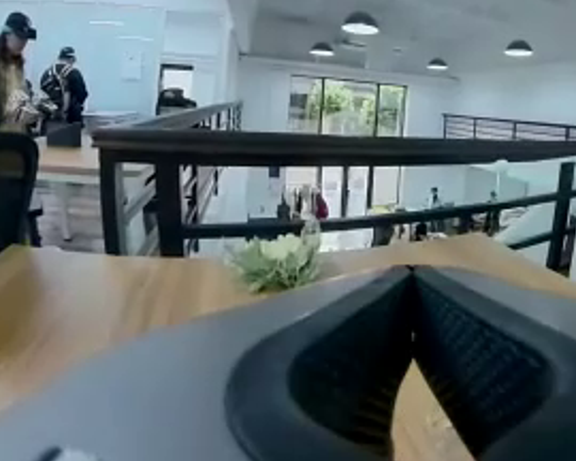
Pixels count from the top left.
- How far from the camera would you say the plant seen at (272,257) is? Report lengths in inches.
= 26.3
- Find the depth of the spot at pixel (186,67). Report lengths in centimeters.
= 470.5
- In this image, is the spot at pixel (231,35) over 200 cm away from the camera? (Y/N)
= Y
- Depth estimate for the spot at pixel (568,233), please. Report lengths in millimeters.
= 1057
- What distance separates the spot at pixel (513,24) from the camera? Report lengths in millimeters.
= 4253
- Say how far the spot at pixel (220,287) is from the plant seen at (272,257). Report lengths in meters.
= 0.116
